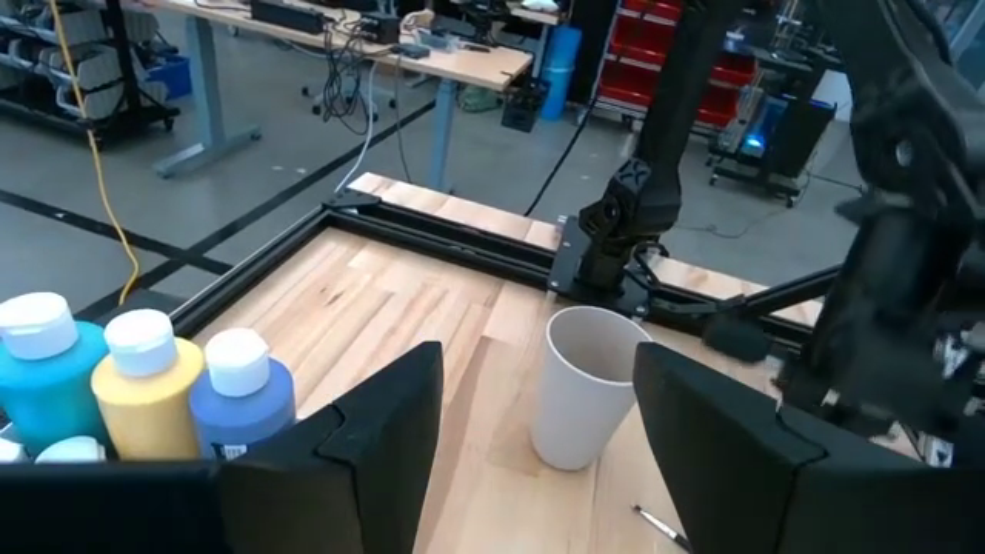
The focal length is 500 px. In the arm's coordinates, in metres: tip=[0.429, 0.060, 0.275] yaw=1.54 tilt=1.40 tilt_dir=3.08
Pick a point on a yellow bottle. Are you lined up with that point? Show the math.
Yellow bottle: pixel (145, 376)
Where the gripper would land if lowered vertically: below the picture
Error right in the picture ~ -0.163 m
Error up in the picture ~ 0.101 m
Picture right, in the arm's axes = (cos(yaw), sin(yaw)) = (cos(1.54), sin(1.54)) = (0.031, 1.000)
Picture up, in the arm's axes = (-sin(yaw), cos(yaw)) = (-1.000, 0.031)
Move = error right * picture right + error up * picture up = -0.163 * (0.031, 1.000) + 0.101 * (-1.000, 0.031) = (-0.106, -0.160) m
Goal = tip + move = (0.429, 0.060) + (-0.106, -0.160) = (0.323, -0.100) m
Distance to move = sqrt((-0.106)**2 + (-0.160)**2) = 0.192 m
Lined up (within 0.02 m)? 0.192 >= 0.02, so no
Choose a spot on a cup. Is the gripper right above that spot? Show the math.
Cup: pixel (587, 393)
Where the gripper would land if lowered vertically: below the picture
Error right in the picture ~ 0.083 m
Error up in the picture ~ 0.176 m
Picture right, in the arm's axes = (cos(yaw), sin(yaw)) = (cos(1.54), sin(1.54)) = (0.031, 1.000)
Picture up, in the arm's axes = (-sin(yaw), cos(yaw)) = (-1.000, 0.031)
Move = error right * picture right + error up * picture up = 0.083 * (0.031, 1.000) + 0.176 * (-1.000, 0.031) = (-0.173, 0.088) m
Goal = tip + move = (0.429, 0.060) + (-0.173, 0.088) = (0.256, 0.148) m
Distance to move = sqrt((-0.173)**2 + 0.088**2) = 0.194 m
Lined up (within 0.02 m)? 0.194 >= 0.02, so no
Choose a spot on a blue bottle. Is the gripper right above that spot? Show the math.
Blue bottle: pixel (53, 345)
Where the gripper would land if lowered vertically: below the picture
Error right in the picture ~ -0.208 m
Error up in the picture ~ 0.107 m
Picture right, in the arm's axes = (cos(yaw), sin(yaw)) = (cos(1.54), sin(1.54)) = (0.031, 1.000)
Picture up, in the arm's axes = (-sin(yaw), cos(yaw)) = (-1.000, 0.031)
Move = error right * picture right + error up * picture up = -0.208 * (0.031, 1.000) + 0.107 * (-1.000, 0.031) = (-0.113, -0.205) m
Goal = tip + move = (0.429, 0.060) + (-0.113, -0.205) = (0.316, -0.145) m
Distance to move = sqrt((-0.113)**2 + (-0.205)**2) = 0.234 m
Lined up (within 0.02 m)? 0.234 >= 0.02, so no
